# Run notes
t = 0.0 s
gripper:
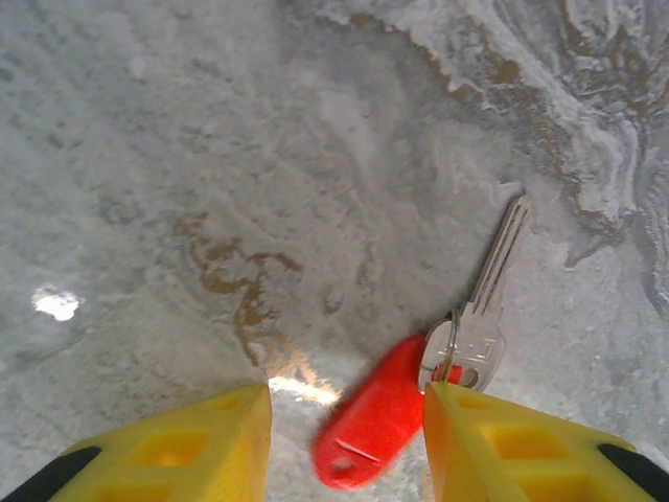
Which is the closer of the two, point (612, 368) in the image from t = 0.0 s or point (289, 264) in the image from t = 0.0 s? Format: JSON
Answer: {"answer": "point (289, 264) in the image from t = 0.0 s"}
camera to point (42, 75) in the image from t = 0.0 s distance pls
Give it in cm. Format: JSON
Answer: {"answer_cm": 7.0}
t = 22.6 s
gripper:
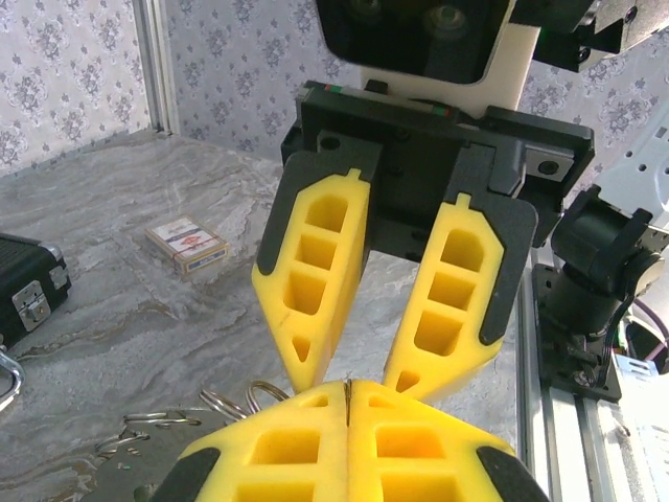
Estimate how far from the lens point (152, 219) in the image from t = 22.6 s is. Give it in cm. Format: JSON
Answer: {"answer_cm": 53.9}
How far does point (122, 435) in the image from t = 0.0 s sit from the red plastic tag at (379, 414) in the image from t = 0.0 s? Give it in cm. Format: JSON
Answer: {"answer_cm": 5.9}
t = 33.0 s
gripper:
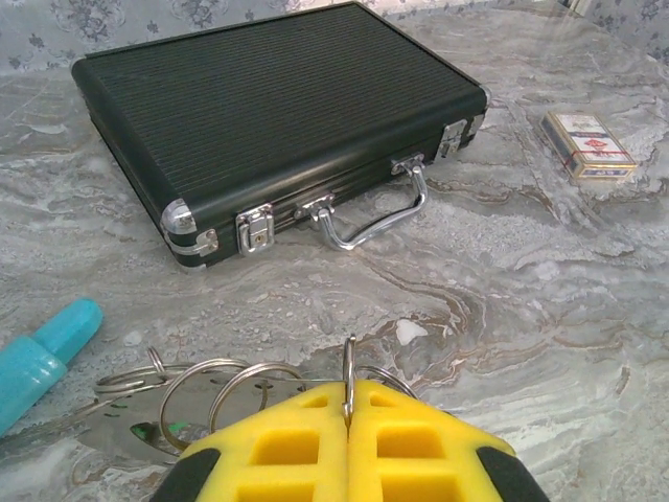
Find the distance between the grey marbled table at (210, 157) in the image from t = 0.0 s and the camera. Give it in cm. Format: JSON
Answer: {"answer_cm": 7.9}
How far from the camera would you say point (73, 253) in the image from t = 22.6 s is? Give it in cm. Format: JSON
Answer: {"answer_cm": 46.4}
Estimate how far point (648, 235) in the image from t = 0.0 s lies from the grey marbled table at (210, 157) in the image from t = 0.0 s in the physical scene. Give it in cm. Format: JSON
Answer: {"answer_cm": 11.3}
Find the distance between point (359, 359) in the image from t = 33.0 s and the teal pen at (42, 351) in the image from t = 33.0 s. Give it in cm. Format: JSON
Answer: {"answer_cm": 18.0}
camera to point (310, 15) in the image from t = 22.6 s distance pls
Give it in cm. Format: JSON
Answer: {"answer_cm": 67.1}
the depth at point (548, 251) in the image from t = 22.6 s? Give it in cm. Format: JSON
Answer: {"answer_cm": 58.0}
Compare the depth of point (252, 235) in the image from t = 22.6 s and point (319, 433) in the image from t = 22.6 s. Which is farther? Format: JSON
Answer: {"answer": "point (252, 235) in the image from t = 22.6 s"}
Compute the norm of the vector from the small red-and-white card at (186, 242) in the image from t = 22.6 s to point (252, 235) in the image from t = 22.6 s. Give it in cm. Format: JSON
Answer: {"answer_cm": 8.8}
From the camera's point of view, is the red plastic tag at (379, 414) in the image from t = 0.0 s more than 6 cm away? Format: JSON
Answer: {"answer": true}
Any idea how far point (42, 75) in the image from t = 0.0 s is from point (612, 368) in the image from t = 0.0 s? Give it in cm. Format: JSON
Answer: {"answer_cm": 15.5}
